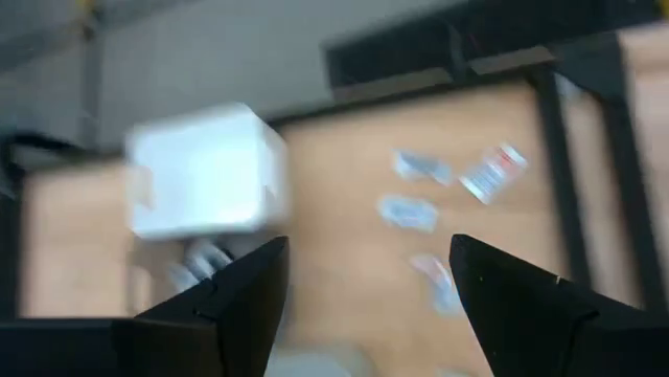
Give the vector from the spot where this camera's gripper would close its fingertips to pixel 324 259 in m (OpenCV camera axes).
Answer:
(-0.023, 0.068, 0.314)

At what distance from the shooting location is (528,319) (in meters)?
0.069

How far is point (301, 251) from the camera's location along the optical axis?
43.4 cm

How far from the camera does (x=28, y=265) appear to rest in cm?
62.6

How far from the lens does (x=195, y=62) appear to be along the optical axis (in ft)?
4.809

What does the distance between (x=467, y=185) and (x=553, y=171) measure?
0.274ft

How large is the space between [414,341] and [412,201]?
15.7 cm

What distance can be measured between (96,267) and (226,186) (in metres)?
0.336

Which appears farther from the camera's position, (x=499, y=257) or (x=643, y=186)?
(x=643, y=186)

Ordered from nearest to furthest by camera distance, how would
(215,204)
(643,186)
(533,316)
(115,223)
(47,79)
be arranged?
1. (533,316)
2. (643,186)
3. (215,204)
4. (115,223)
5. (47,79)

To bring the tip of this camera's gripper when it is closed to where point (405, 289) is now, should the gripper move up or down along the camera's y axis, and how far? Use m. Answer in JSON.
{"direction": "down", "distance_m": 0.095}

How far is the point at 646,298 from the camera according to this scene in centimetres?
29.7

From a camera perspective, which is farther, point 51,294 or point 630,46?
point 51,294

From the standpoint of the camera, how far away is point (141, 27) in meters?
1.609

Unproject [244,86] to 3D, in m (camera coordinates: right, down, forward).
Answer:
(-0.365, -0.415, 1.356)

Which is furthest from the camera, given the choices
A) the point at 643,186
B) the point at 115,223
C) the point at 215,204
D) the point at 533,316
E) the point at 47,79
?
the point at 47,79

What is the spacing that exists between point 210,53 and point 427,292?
1420 millimetres

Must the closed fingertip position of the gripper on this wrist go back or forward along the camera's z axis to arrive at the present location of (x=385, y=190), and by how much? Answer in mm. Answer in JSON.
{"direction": "forward", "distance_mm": 295}

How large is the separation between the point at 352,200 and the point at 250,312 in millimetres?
348

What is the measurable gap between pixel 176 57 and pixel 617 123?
163.4 centimetres

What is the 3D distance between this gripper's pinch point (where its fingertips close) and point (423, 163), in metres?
0.300

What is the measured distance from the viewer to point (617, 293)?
310 millimetres

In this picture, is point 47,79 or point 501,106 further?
point 47,79

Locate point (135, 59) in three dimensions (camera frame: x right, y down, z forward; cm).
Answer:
(-95.6, -62.6, 160.6)

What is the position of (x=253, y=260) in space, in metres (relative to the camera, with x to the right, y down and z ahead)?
(-0.020, 0.017, 0.083)

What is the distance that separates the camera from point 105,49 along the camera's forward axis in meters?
1.690

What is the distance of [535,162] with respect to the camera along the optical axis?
1.148ft
